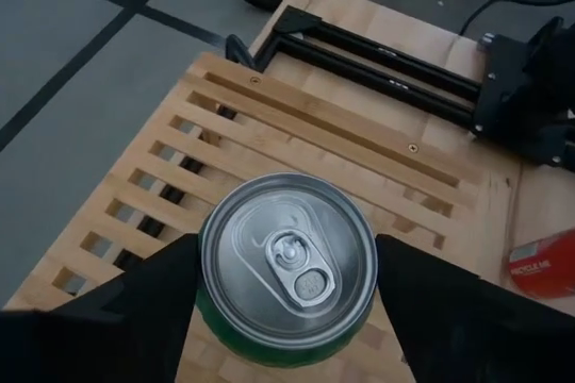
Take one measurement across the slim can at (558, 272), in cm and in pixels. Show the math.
Real size ~ 6.7 cm
Edge pixels: (554, 235), (562, 296)
Size in pixels = sqrt((562 - 554)**2 + (296 - 235)**2) = 62 px
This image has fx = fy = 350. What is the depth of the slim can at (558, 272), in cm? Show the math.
Distance from the camera = focal length * real size / size in pixels = 350 * 6.7 / 62 = 37.8 cm
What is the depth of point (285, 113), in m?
0.29
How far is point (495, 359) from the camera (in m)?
0.06
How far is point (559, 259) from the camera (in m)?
0.34
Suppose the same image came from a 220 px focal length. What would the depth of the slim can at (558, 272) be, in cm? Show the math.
Distance from the camera = focal length * real size / size in pixels = 220 * 6.7 / 62 = 23.8 cm
